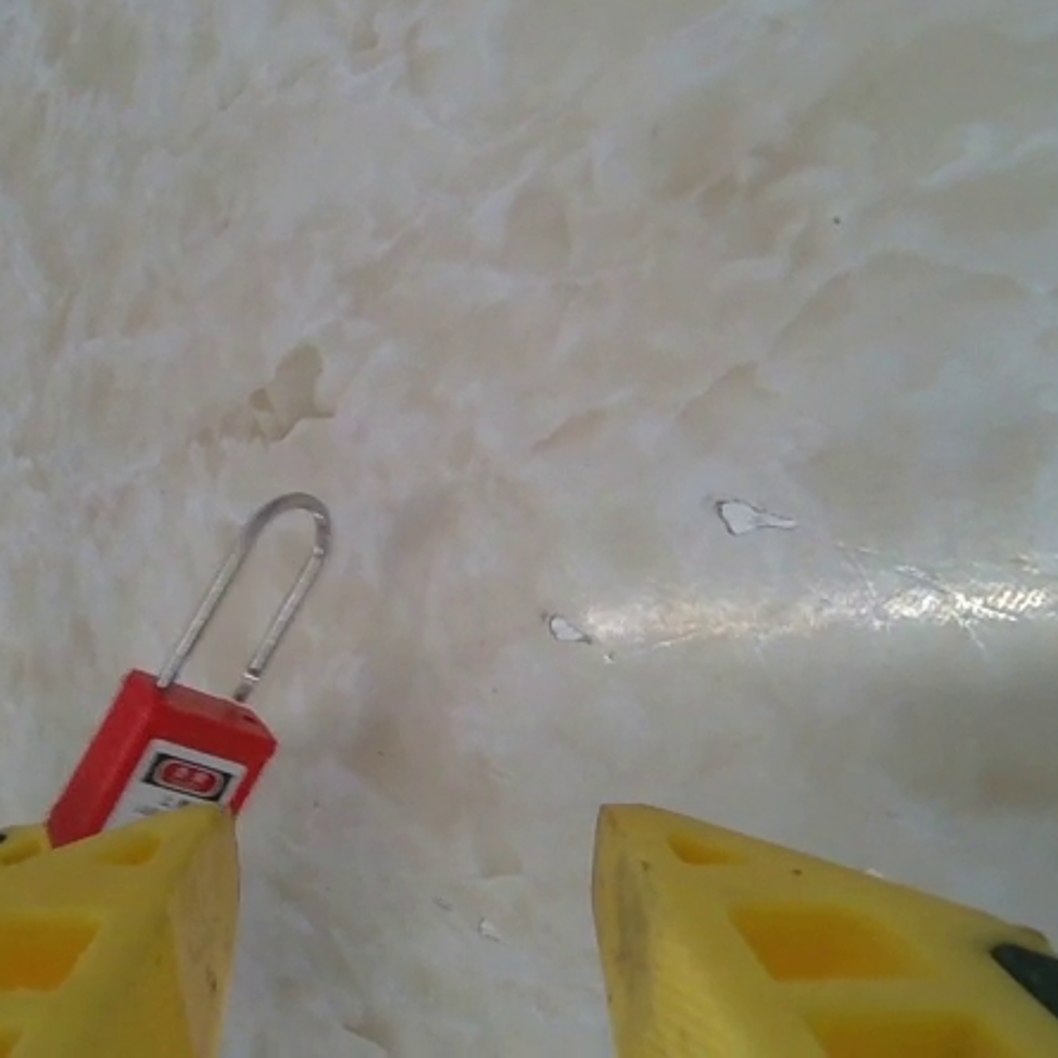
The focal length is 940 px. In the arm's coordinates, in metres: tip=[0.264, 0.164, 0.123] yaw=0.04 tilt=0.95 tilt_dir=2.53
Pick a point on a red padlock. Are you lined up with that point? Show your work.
Red padlock: at (174, 747)
Spot straight below the gripper: (875, 720)
Error right in the picture ≈ -0.133 m
Error up in the picture ≈ -0.014 m
Picture right, in the arm's axes = (cos(yaw), sin(yaw)) = (cos(0.04), sin(0.04)) = (0.999, 0.040)
Picture up, in the arm's axes = (-sin(yaw), cos(yaw)) = (-0.040, 0.999)
Move = error right · picture right + error up · picture up = -0.133 · (0.999, 0.040) + (-0.014) · (-0.040, 0.999) = (-0.132, -0.019) m
New position = tip + move = (0.264, 0.164) + (-0.132, -0.019) = (0.132, 0.145) m
Length of the move = √((-0.132)² + (-0.019)²) = 0.133 m
Lined up (within 0.02 m)? 0.133 ≥ 0.02, so no
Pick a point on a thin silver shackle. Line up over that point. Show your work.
Thin silver shackle: at (296, 500)
Spot straight below the gripper: (875, 720)
Error right in the picture ≈ -0.174 m
Error up in the picture ≈ 0.049 m
Picture right, in the arm's axes = (cos(yaw), sin(yaw)) = (cos(0.04), sin(0.04)) = (0.999, 0.040)
Picture up, in the arm's axes = (-sin(yaw), cos(yaw)) = (-0.040, 0.999)
Move = error right · picture right + error up · picture up = -0.174 · (0.999, 0.040) + 0.049 · (-0.040, 0.999) = (-0.176, 0.042) m
New position = tip + move = (0.264, 0.164) + (-0.176, 0.042) = (0.088, 0.206) m
Length of the move = √((-0.176)² + 0.042²) = 0.181 m
Lined up before the move (within 0.02 m)? 0.181 ≥ 0.02, so no
